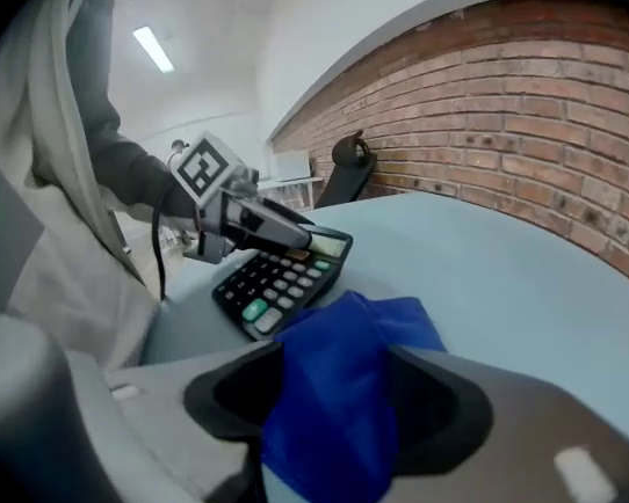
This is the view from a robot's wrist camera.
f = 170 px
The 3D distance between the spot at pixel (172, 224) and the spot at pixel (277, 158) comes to 145 centimetres.
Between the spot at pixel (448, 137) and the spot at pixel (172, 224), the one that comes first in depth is the spot at pixel (172, 224).
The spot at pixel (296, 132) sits 172 centimetres from the camera.
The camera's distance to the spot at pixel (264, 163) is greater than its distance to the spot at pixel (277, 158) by 153 centimetres.
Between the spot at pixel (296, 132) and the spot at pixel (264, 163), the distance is 147 centimetres.
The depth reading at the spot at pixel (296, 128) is 169 centimetres.
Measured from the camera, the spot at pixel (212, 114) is 240 centimetres away.
